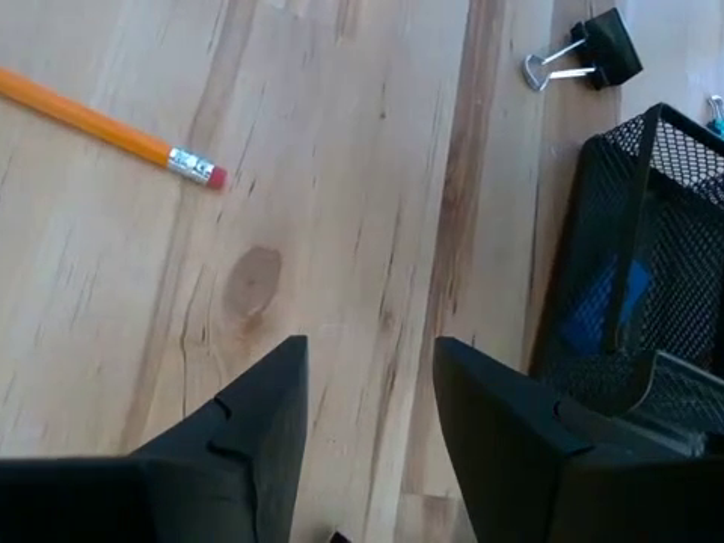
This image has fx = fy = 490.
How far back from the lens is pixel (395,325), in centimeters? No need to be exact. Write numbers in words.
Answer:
eighteen centimetres
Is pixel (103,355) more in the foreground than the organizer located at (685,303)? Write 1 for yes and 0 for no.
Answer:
1
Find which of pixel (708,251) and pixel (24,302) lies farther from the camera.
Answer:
pixel (708,251)
